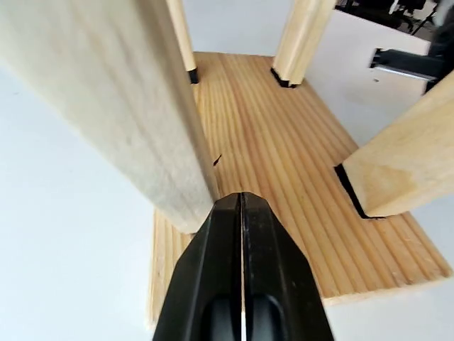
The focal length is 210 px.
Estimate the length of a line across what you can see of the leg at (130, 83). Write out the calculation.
Real size ≈ 3.3 cm
Opposite edges: (82, 134), (175, 36)
Size in pixels = √((175 − 82)² + (134 − 36)²) = 135 px
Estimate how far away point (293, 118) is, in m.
0.189
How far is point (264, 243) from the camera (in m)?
0.062
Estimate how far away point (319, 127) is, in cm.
18.6
